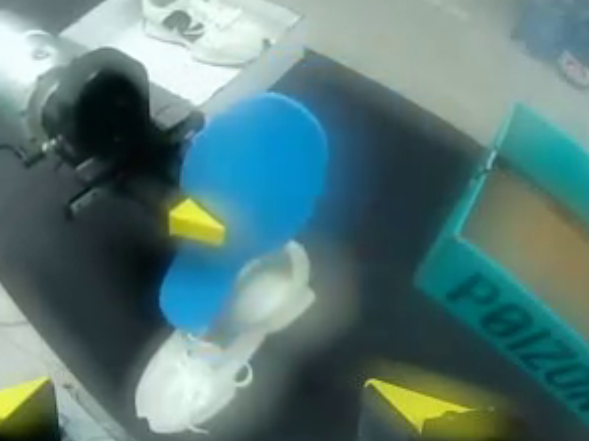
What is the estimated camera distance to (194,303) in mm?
354

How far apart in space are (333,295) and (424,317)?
13.6 cm

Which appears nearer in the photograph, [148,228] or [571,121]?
[148,228]

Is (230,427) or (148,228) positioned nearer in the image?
(230,427)

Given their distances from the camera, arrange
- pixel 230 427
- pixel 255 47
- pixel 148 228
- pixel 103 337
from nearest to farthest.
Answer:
1. pixel 230 427
2. pixel 103 337
3. pixel 148 228
4. pixel 255 47

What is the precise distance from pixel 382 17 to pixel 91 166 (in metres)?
2.178

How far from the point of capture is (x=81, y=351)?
0.517 meters

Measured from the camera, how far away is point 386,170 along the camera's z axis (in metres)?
0.676

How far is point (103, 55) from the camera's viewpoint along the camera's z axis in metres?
0.265

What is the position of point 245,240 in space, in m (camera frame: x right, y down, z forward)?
(-0.034, 0.014, 0.288)

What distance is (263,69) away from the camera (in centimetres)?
68.5

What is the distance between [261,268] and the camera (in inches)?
20.63

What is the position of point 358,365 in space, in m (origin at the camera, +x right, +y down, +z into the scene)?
(0.089, 0.189, 0.537)

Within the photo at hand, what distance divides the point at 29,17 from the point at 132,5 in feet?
1.205

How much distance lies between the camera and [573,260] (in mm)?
618

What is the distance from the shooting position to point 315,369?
532 mm

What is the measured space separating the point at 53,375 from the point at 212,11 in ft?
3.931

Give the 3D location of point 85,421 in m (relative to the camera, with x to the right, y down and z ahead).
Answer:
(-0.582, 0.590, 1.024)

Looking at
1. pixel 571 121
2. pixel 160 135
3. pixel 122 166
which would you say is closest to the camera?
pixel 122 166

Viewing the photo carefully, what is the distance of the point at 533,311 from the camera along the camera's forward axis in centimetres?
43.9

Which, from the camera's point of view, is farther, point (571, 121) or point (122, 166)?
point (571, 121)

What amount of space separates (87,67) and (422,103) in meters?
1.771

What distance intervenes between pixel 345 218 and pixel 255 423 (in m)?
0.318
